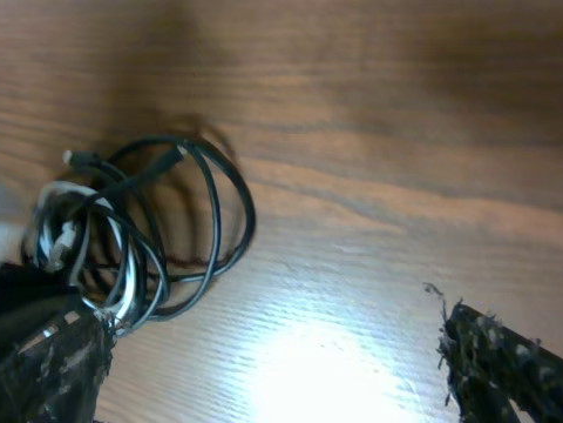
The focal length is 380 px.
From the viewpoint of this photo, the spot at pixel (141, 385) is 26.2 centimeters away.
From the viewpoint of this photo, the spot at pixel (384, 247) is 20.5 centimeters away.
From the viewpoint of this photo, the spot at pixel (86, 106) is 26.7 centimeters away.
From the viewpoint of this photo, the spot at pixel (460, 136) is 19.1 centimeters away.
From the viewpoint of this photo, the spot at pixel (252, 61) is 22.4 centimeters away.
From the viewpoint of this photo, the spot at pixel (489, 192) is 18.8 centimeters away.
